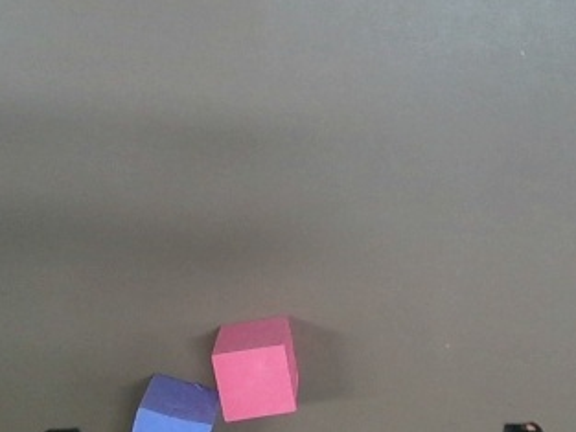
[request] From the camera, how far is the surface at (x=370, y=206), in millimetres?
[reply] 597
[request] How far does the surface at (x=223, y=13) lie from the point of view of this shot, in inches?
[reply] 22.4
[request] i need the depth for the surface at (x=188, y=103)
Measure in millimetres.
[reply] 588
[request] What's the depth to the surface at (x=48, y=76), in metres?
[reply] 0.592
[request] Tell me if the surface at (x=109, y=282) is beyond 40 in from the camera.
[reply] no
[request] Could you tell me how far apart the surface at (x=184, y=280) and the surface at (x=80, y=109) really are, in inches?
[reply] 6.6
